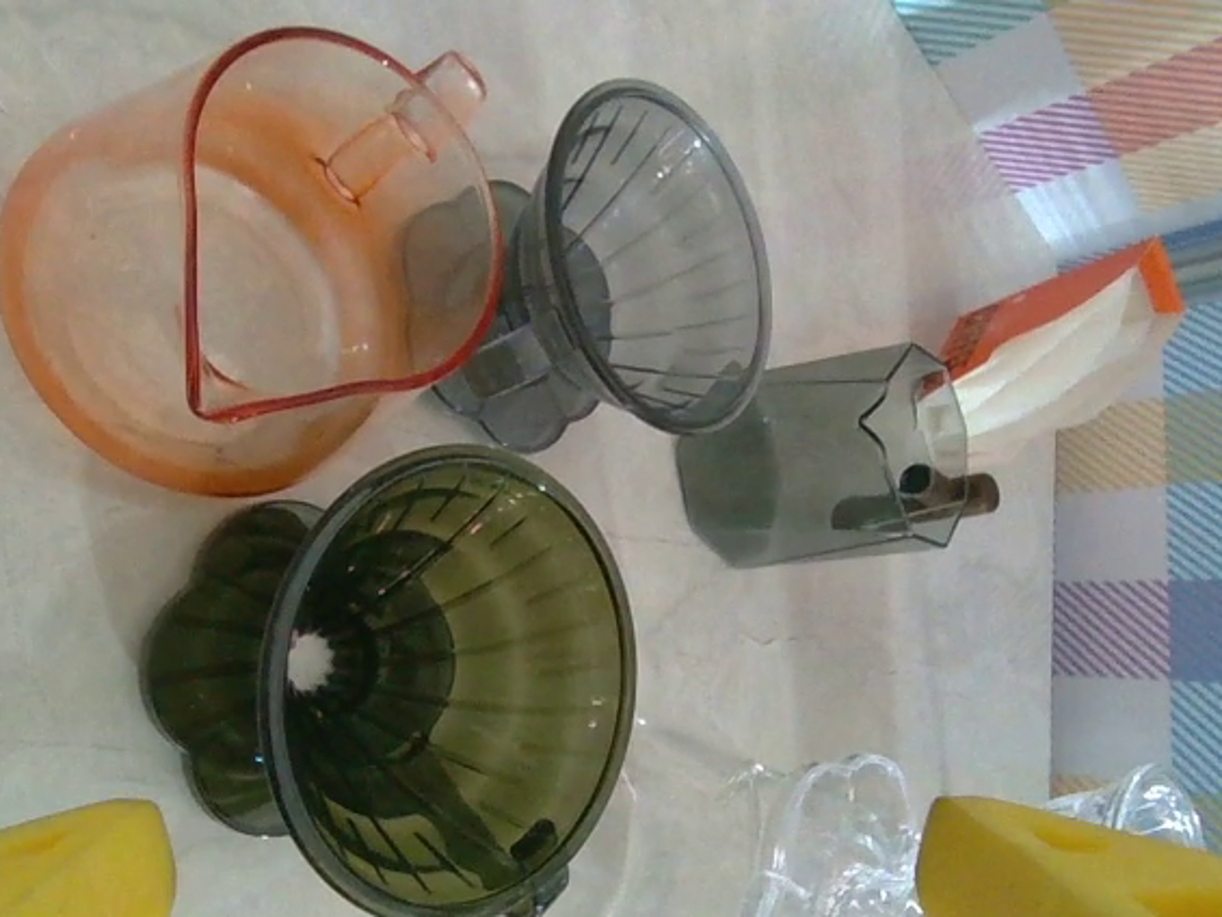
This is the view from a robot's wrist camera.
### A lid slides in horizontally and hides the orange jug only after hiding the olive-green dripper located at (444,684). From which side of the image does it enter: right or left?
right

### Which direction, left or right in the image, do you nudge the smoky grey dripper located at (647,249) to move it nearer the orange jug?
left

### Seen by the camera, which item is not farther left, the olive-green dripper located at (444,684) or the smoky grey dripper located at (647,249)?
the smoky grey dripper

